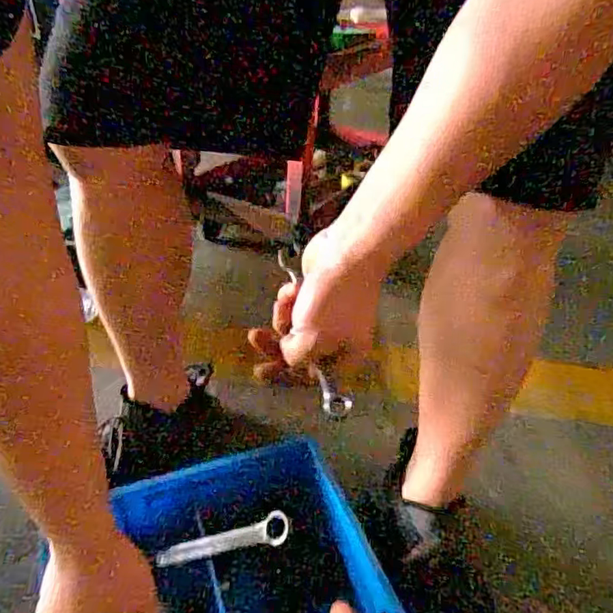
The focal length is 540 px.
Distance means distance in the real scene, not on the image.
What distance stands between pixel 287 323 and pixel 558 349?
214 millimetres

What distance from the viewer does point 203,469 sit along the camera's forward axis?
1.995 feet

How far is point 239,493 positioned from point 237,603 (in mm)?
118

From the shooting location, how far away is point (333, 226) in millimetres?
374

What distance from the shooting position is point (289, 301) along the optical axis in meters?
0.422

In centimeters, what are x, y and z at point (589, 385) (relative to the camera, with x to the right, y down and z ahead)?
(21.6, 6.0, 40.8)

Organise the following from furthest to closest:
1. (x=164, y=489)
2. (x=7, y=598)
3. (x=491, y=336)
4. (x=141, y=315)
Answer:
1. (x=7, y=598)
2. (x=141, y=315)
3. (x=164, y=489)
4. (x=491, y=336)

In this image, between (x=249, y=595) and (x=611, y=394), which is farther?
(x=249, y=595)

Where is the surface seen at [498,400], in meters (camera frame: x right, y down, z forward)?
(0.172, 0.084, 0.479)

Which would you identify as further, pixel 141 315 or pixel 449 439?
pixel 141 315

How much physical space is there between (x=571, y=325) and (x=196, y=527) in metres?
0.426

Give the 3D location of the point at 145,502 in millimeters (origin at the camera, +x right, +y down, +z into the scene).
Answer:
(-171, 208, 569)

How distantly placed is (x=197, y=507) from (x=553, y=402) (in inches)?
15.07

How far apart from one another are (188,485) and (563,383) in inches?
15.73

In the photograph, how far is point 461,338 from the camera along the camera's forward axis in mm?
482

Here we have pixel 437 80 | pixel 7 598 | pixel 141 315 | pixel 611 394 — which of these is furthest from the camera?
pixel 7 598

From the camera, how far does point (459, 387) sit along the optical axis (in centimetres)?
50.1

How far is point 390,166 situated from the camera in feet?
1.187

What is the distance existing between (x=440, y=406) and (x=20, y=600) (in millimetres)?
751

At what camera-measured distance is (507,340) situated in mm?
453

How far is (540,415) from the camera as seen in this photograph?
45.2 cm

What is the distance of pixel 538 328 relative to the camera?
0.427 m

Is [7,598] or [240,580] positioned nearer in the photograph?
[240,580]
